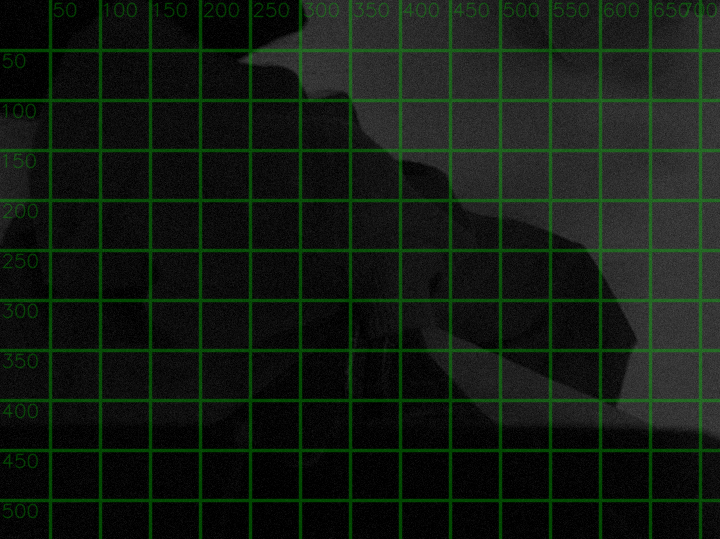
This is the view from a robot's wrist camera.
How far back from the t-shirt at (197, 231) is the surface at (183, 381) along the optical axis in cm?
Approximately 5.3 centimeters
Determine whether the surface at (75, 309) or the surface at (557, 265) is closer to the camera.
The surface at (75, 309)
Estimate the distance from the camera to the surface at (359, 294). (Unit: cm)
Approximately 13.3 centimeters
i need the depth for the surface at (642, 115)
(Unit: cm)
Approximately 41.5 centimeters
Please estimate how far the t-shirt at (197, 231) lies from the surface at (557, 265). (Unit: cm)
Approximately 23.6 centimeters
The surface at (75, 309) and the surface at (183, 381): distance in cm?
Approximately 6.0 centimeters
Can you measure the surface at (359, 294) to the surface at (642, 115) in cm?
Approximately 35.2 centimeters
